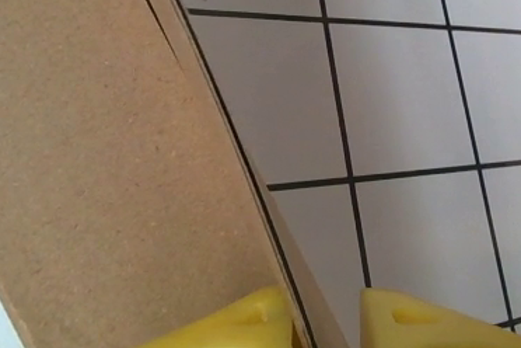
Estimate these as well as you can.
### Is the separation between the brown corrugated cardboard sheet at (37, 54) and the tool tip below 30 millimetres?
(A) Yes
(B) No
B

